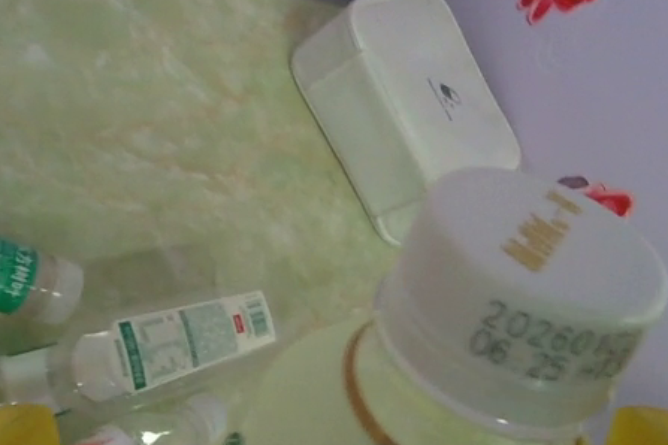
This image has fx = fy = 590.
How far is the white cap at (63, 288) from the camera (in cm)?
35.2
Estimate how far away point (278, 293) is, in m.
0.514
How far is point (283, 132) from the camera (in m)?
0.585
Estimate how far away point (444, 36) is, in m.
0.690
